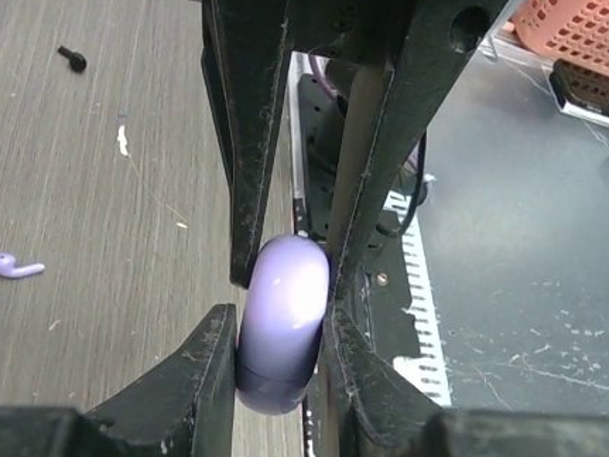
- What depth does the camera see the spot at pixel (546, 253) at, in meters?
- Somewhere near 0.594 m.
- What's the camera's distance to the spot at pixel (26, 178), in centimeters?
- Depth: 40.4 cm.
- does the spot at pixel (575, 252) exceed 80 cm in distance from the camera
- No
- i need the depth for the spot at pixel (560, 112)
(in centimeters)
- That's 76.8 cm.
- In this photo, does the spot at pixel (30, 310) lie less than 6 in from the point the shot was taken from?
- No
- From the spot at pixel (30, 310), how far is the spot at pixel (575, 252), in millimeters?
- It comes to 546 mm.
